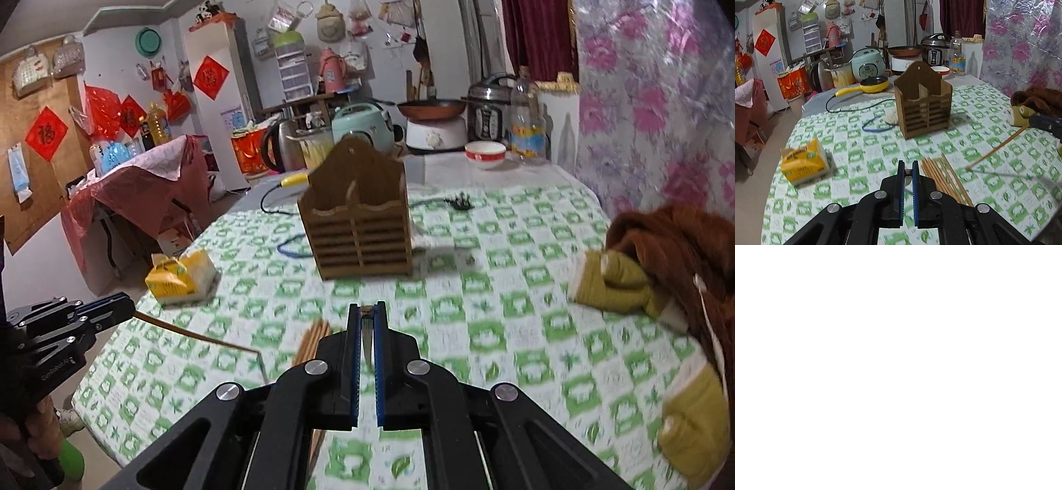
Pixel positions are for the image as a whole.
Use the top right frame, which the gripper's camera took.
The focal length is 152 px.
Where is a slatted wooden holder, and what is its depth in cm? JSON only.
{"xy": [923, 104], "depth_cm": 38.7}
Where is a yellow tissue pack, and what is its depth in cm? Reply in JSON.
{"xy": [804, 162], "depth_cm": 28.8}
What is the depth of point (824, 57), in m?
1.669
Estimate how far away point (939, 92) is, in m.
0.438
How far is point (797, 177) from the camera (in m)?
0.279
